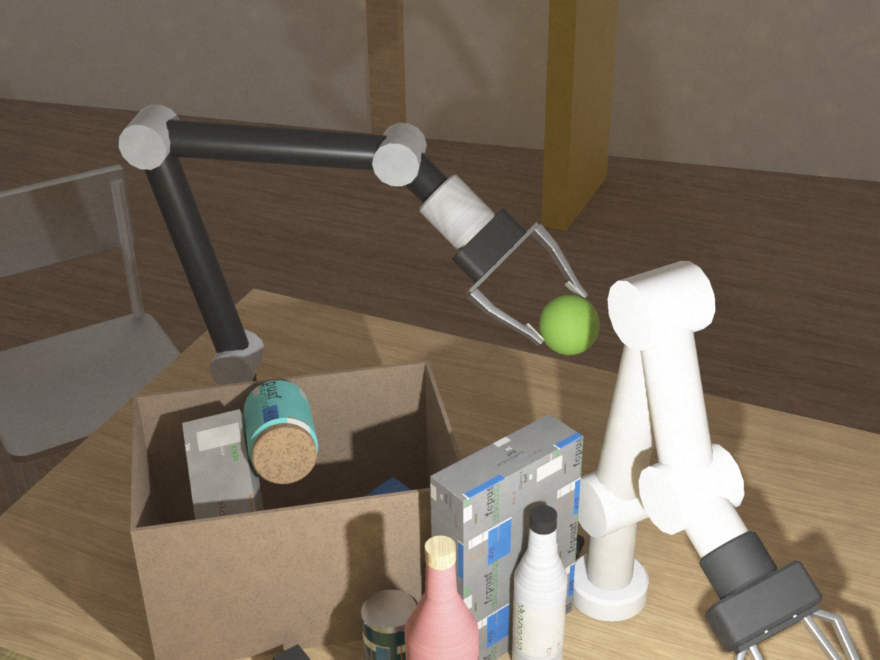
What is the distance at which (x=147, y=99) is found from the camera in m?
5.216

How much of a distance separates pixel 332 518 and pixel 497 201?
10.507 feet

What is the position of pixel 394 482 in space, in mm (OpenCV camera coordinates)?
(-58, 195, 1585)

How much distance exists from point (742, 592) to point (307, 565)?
19.34 inches

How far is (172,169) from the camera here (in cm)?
160.9

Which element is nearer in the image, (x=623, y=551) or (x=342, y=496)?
(x=623, y=551)

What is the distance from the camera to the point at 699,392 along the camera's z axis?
4.208 ft

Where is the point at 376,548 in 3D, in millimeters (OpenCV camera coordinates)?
(-73, 253, 1433)

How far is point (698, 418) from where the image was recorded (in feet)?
4.204

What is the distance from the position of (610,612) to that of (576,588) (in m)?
0.051

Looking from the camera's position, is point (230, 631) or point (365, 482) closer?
point (230, 631)

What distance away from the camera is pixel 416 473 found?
1.715 meters

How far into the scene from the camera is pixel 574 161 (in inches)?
166.01

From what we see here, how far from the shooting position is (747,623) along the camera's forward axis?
48.54 inches

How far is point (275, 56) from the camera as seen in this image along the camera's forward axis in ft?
16.275

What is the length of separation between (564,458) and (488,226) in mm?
391

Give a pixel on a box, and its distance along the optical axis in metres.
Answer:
(499,518), 1.359 metres

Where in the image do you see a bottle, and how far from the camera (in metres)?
[540, 592], 1.374 metres

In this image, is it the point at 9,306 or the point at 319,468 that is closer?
the point at 319,468
